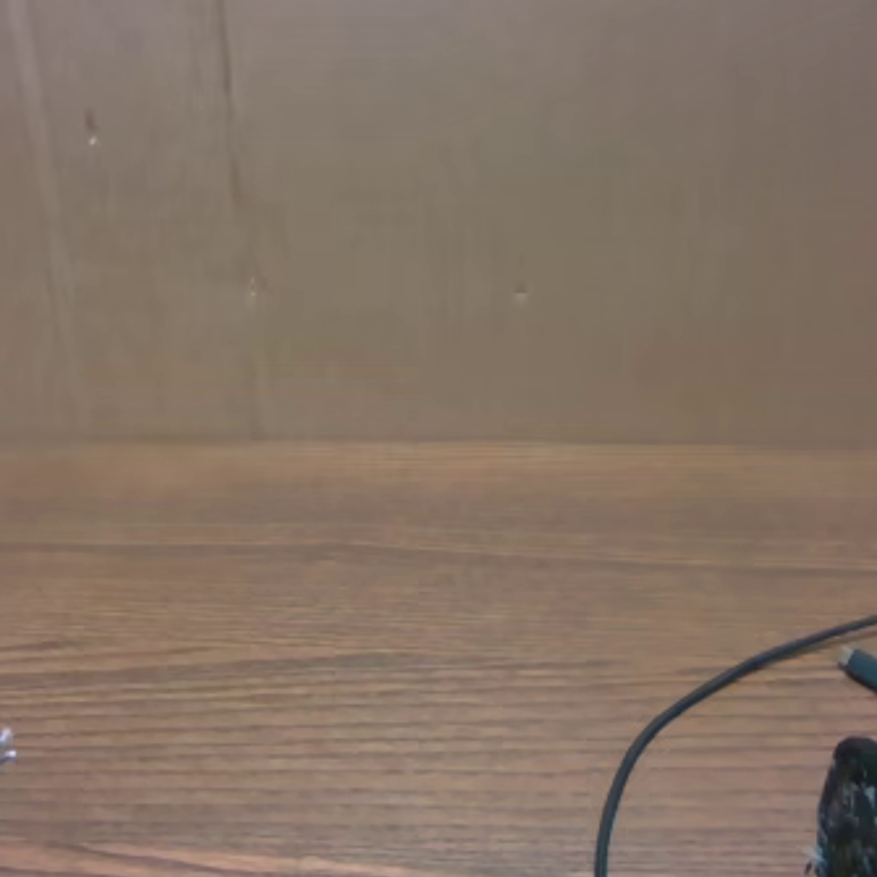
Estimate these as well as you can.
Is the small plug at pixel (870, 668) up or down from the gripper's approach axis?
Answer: down
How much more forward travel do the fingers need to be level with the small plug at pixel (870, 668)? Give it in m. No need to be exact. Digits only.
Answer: 0.24
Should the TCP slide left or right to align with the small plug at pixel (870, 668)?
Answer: right
